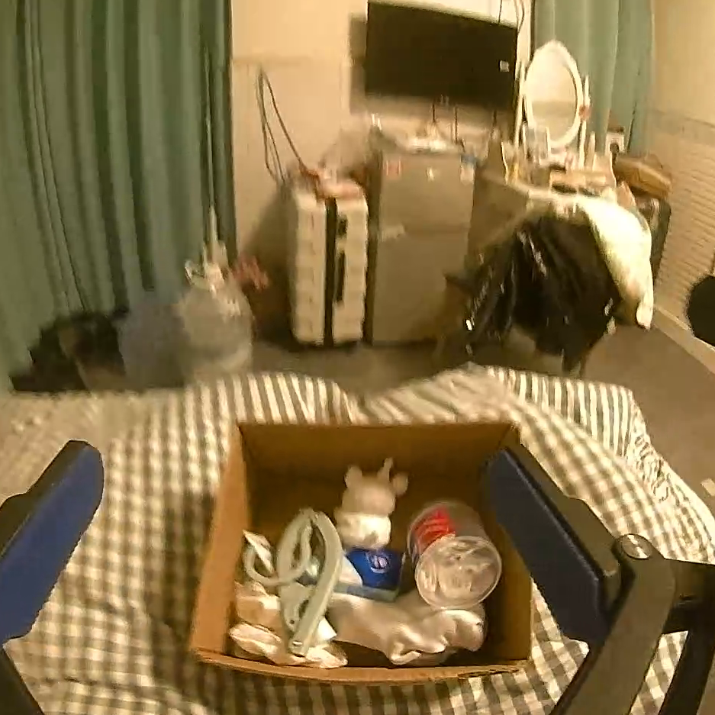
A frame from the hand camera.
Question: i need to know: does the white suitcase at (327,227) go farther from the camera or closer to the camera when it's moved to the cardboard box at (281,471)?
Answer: closer

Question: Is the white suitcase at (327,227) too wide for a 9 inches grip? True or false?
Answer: true

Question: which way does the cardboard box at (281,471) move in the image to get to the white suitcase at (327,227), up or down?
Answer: up

